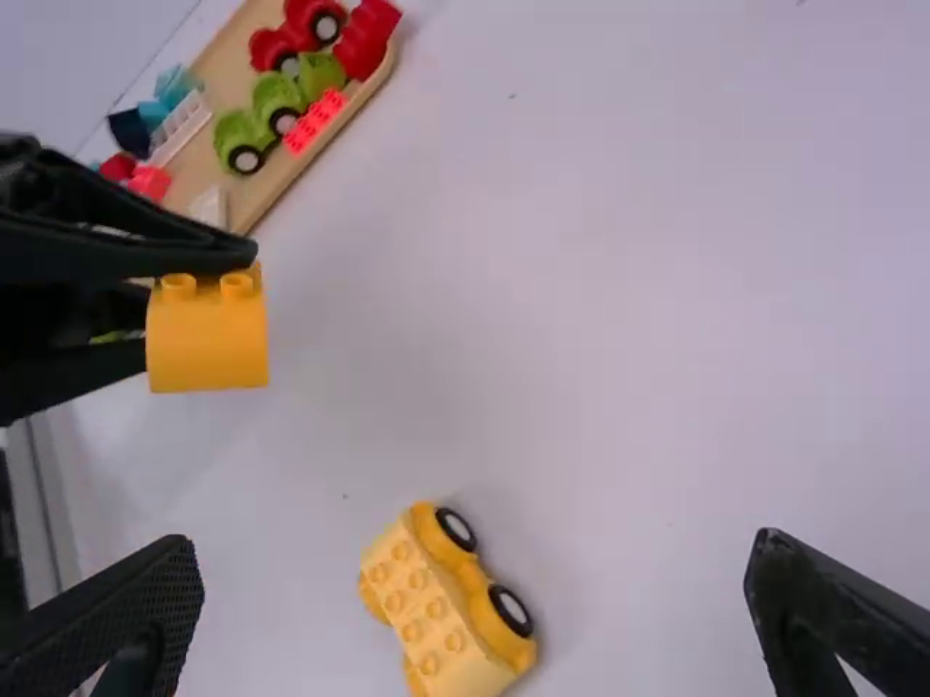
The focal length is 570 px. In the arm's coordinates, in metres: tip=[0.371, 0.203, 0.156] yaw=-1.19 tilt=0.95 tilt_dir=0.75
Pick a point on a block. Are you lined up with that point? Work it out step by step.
Block: pixel (205, 323)
Where the gripper would land if lowered straight down: (666, 586)
Gap right in the picture ≈ -0.088 m
Gap up in the picture ≈ 0.068 m
Picture right, in the arm's axes = (cos(yaw), sin(yaw)) = (cos(-1.19), sin(-1.19)) = (0.372, -0.928)
Picture up, in the arm's axes = (-sin(yaw), cos(yaw)) = (0.928, 0.372)
Move = gap right × picture right + gap up × picture up = -0.088 × (0.372, -0.928) + 0.068 × (0.928, 0.372) = (0.030, 0.107) m
Target = tip + move = (0.371, 0.203) + (0.030, 0.107) = (0.401, 0.310) m
Length of the move = √(0.030² + 0.107²) = 0.111 m
Lined up (within 0.02 m)? 0.111 ≥ 0.02, so no
